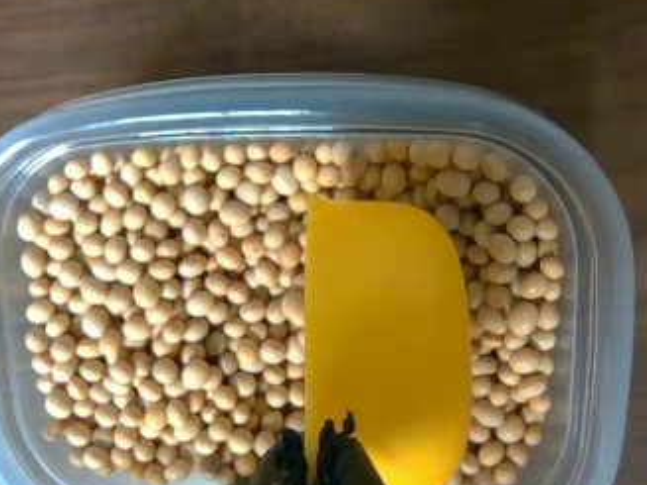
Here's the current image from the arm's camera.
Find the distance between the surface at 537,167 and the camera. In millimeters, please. It's roughly 142mm from the lens.
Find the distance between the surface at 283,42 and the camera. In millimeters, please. It's roughly 207mm from the lens.
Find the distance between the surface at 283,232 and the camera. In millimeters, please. It's roughly 162mm from the lens.
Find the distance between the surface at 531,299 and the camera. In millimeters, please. It's roughly 158mm from the lens.
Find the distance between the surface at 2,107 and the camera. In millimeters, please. It's roughly 223mm from the lens.
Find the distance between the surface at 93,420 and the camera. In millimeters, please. It's roughly 177mm from the lens.
